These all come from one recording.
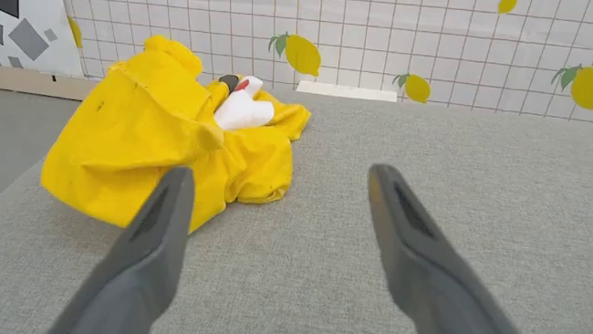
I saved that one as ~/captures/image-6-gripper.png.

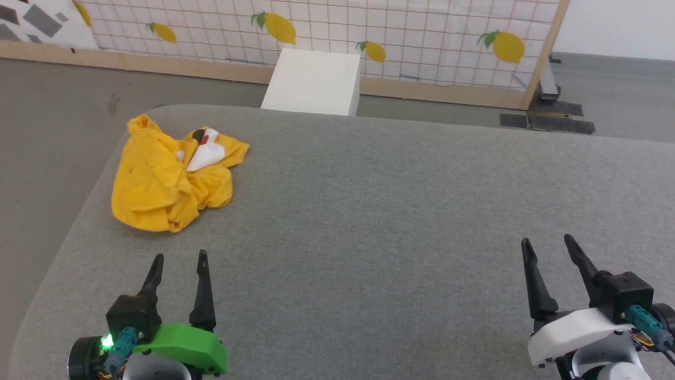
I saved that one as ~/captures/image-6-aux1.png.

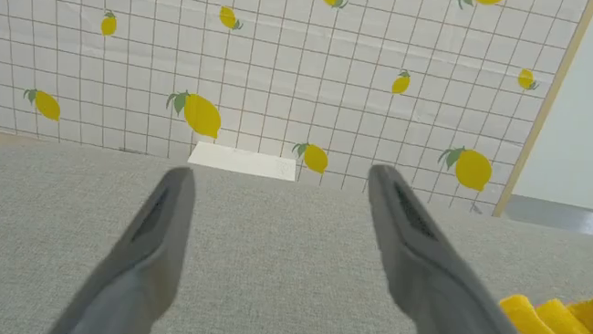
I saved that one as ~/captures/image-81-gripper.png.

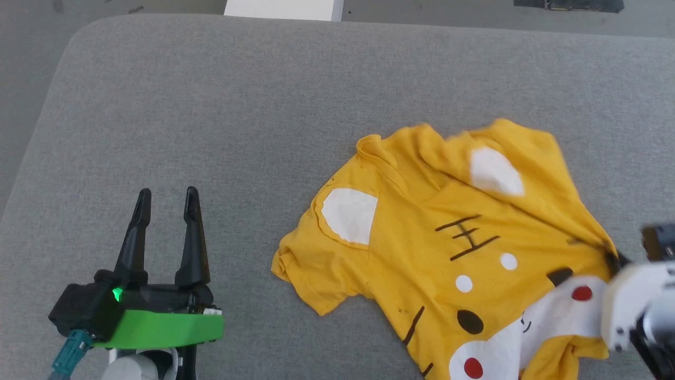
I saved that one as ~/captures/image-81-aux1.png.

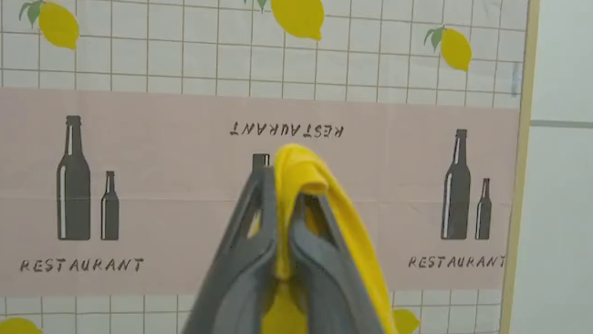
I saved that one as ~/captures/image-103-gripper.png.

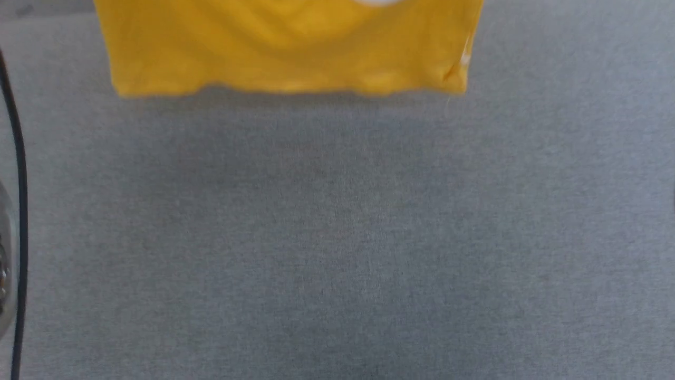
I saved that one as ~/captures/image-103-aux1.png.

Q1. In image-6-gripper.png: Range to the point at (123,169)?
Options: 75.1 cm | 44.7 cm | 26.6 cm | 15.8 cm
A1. 26.6 cm

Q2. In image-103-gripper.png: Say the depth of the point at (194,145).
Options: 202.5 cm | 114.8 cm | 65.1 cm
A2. 65.1 cm

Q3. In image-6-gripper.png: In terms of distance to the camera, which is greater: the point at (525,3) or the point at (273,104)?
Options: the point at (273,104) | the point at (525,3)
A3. the point at (525,3)

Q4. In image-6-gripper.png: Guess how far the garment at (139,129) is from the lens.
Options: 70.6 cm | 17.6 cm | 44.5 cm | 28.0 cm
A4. 28.0 cm

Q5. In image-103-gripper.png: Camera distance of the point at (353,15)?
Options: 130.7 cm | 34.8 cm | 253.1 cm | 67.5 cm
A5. 67.5 cm

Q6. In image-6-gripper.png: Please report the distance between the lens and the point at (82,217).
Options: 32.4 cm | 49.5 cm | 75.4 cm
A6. 32.4 cm

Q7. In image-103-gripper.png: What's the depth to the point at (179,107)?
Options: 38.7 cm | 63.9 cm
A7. 63.9 cm

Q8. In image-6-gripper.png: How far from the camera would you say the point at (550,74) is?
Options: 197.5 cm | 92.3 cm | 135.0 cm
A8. 92.3 cm

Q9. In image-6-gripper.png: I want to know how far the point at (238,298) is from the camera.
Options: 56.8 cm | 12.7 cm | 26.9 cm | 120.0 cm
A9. 26.9 cm

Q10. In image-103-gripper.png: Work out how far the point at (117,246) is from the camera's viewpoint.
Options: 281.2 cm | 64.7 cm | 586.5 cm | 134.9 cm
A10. 64.7 cm

